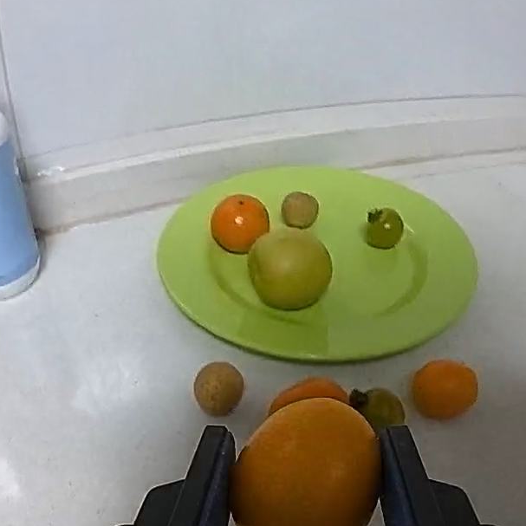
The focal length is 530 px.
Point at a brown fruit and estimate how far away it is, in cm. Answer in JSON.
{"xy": [217, 388], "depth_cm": 27.0}
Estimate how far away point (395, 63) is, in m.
0.463
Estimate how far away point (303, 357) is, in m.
0.293
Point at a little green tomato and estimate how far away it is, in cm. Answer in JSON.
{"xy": [384, 227], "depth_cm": 38.3}
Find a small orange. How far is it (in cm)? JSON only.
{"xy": [446, 388], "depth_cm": 27.2}
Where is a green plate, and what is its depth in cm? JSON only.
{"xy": [431, 305], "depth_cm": 33.7}
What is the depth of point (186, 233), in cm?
37.8
